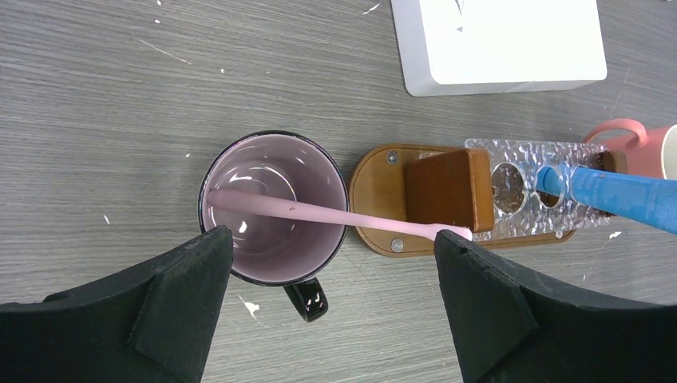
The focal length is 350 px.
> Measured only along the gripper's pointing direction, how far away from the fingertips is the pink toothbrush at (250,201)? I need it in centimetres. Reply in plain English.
Approx. 5.9 cm.
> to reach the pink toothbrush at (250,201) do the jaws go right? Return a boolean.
false
